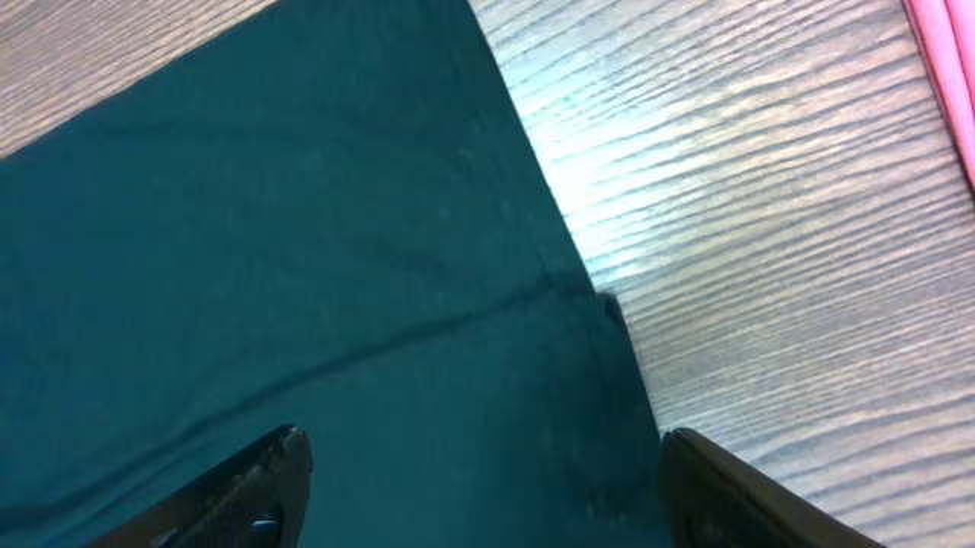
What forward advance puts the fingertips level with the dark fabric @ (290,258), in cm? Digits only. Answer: 18.1
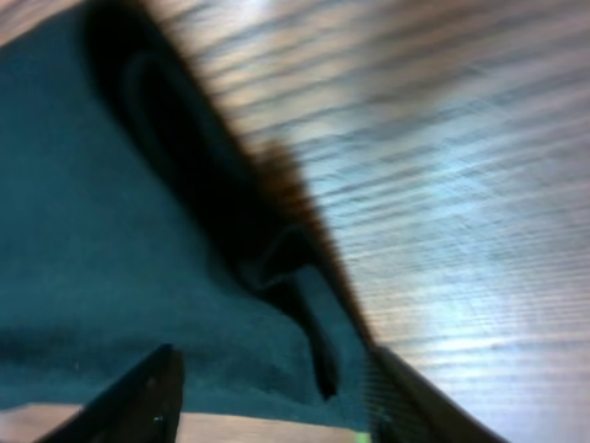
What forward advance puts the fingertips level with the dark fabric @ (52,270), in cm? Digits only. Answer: 6.4
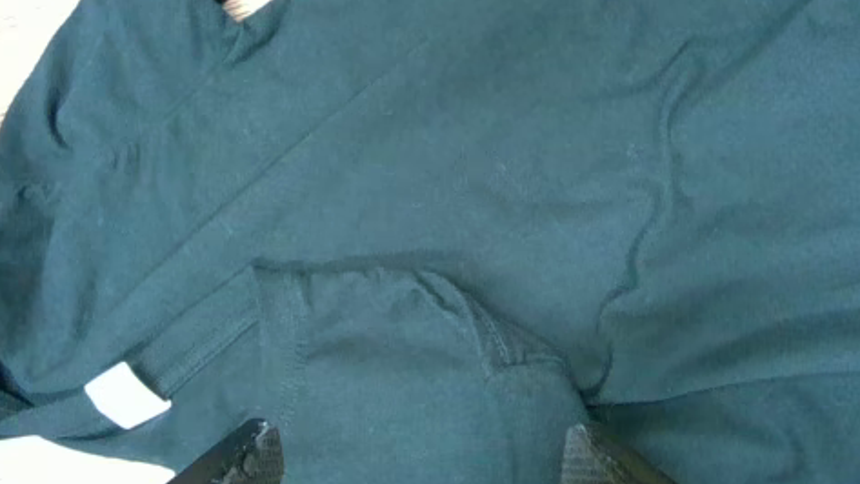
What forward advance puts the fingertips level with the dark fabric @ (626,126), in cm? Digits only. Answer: 21.2
